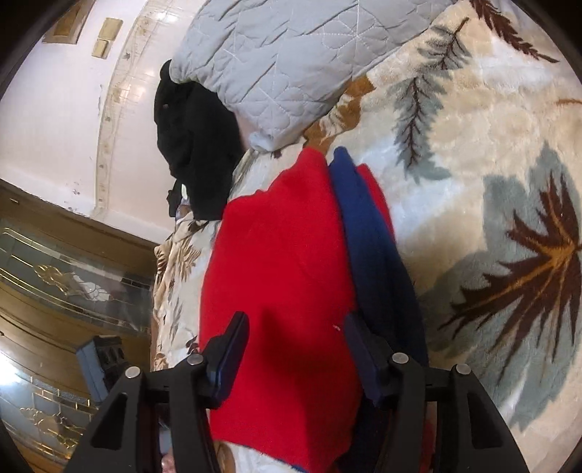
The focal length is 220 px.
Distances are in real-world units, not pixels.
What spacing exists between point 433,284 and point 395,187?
7.9 cm

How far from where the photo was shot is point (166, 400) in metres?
0.06

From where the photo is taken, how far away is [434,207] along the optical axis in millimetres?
122

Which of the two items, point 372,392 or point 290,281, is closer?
point 372,392

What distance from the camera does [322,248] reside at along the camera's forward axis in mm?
131

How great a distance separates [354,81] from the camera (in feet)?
0.64

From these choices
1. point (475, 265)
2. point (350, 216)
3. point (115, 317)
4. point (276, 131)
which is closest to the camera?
point (475, 265)

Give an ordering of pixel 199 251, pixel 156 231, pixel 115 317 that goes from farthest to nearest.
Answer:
pixel 156 231 > pixel 115 317 > pixel 199 251

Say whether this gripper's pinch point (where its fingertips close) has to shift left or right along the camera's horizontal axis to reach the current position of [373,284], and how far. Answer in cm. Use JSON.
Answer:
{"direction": "right", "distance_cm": 4.0}

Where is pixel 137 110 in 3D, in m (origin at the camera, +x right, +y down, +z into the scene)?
(-0.596, -0.551, 0.546)

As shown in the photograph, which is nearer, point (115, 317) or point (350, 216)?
point (350, 216)

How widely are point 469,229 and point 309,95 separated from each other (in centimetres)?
22.6

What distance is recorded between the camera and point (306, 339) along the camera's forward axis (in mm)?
119

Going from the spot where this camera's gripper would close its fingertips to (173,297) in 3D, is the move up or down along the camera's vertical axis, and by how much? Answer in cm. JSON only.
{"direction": "down", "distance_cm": 7.7}

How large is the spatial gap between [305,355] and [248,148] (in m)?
0.45

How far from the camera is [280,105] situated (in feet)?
0.75

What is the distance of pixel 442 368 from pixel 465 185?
111 mm

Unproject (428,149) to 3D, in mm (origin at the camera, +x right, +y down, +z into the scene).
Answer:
(101, -81, 133)

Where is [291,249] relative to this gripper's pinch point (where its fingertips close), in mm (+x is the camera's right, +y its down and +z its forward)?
(-3, -41, 16)

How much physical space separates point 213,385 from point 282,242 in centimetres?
10.4

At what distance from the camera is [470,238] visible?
99mm

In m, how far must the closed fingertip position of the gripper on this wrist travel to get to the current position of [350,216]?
0.07

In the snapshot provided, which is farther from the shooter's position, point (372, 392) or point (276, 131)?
point (276, 131)

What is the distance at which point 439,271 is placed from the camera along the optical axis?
111mm

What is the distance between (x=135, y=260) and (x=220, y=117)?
43.11 inches

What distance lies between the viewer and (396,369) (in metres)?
0.07

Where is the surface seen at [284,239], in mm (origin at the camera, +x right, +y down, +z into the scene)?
(-7, -12, 153)
